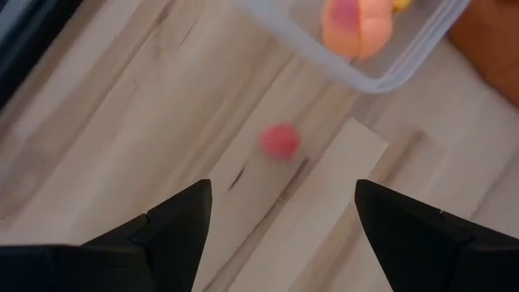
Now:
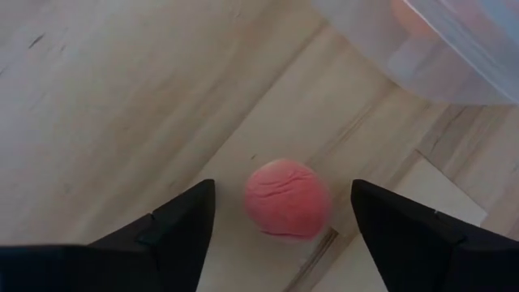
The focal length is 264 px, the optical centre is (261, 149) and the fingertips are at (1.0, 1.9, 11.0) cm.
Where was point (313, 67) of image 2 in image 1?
[289, 77]
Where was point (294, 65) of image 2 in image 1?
[281, 78]
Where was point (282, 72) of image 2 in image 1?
[275, 82]
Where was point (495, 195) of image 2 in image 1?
[392, 133]
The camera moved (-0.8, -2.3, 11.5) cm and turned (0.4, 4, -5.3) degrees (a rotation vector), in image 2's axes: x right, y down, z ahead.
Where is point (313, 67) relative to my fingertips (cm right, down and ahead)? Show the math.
In image 1: (289, 77)
Lens distortion: small
With the camera's turn undone = (289, 77) rotated by (-0.4, -4, 5.3) degrees = (277, 81)
Shift in x = 277 - 313 = -36 px
Pixels from centre = 277 - 261 = 16 px
Depth = (focal length × move right - pixels from centre × move ahead) / shift = (264 × (-0.8) - 16 × 11.5) / (-36) = (-211.2 - 184) / (-36) = -395.2 / (-36) = 11.0 cm
Right of the camera = (x - centre x) × depth / focal length = (313 - 261) × 11.0 / 264 = 2.2 cm
Down from the camera = (y - centre y) × depth / focal length = (67 - 149) × 11.0 / 264 = -3.4 cm
Offset = (right, down, depth) - fingertips = (2.2, -3.4, 11.0) - (1.0, 1.9, 11.0) = (1.2, -5.3, 0.0) cm
Between the fingers? no
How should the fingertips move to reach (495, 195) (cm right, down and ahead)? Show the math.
In image 1: (392, 133)
Lens distortion: small
With the camera's turn undone = (392, 133) rotated by (-0.4, -4, 5.3) degrees = (371, 146)
Shift in x = 371 - 495 = -124 px
Pixels from centre = 371 - 261 = 110 px
Depth = (focal length × move right - pixels from centre × move ahead) / shift = (264 × (-0.8) - 110 × 11.5) / (-124) = (-211.2 - 1265) / (-124) = -1476.2 / (-124) = 11.9 cm
Right of the camera ≈ 10.7 cm
Down from the camera ≈ 2.1 cm
Offset = (right, down, depth) - fingertips = (10.7, 2.1, 11.9) - (1.0, 1.9, 11.0) = (9.7, 0.2, 0.9) cm
Between the fingers? no
